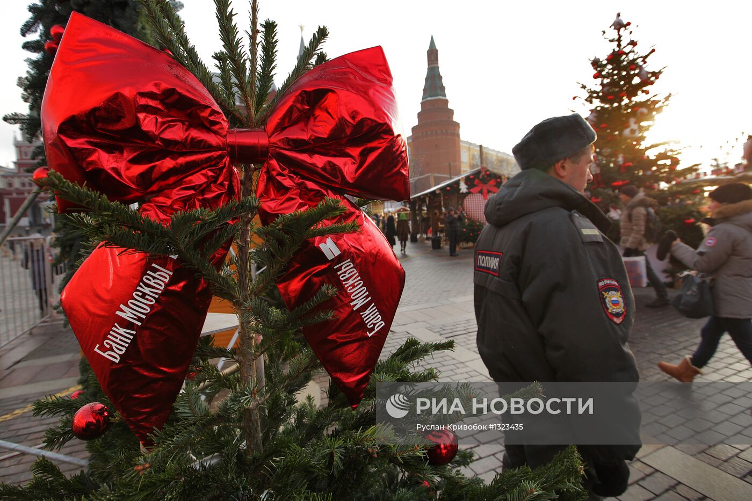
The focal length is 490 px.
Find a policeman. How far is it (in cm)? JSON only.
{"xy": [555, 285], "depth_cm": 145.6}
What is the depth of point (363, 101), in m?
1.033
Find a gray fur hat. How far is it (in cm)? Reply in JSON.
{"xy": [552, 142], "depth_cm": 167.4}
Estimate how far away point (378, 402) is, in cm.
121.8
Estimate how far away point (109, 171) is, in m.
0.895
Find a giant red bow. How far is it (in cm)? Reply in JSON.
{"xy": [189, 169], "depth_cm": 96.7}
